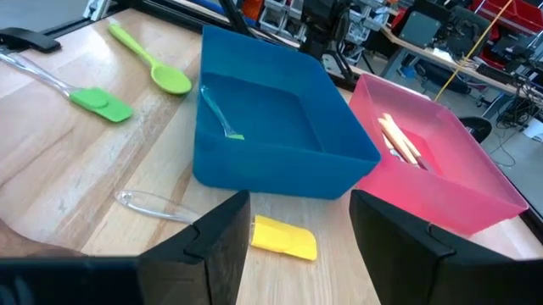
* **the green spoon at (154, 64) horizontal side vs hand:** left
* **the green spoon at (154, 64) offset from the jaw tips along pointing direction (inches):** 11.2
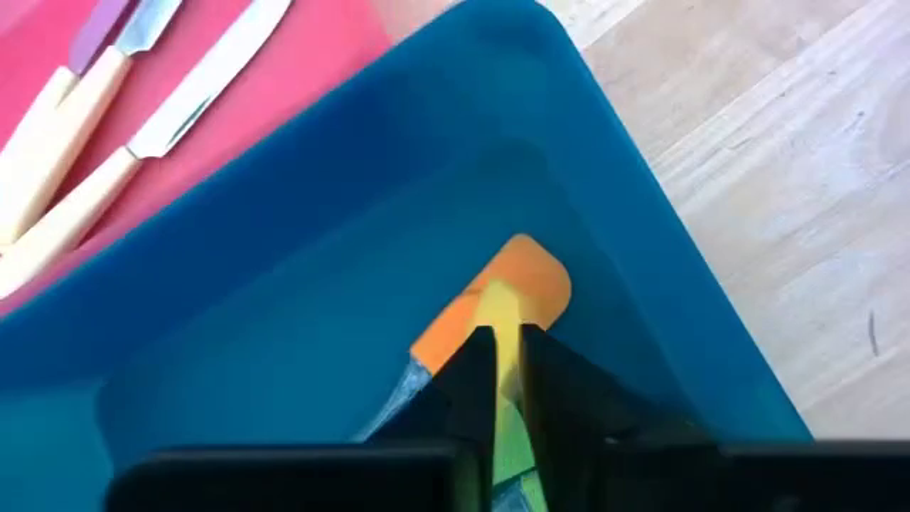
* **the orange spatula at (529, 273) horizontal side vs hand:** right
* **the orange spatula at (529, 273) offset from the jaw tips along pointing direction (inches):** 2.2
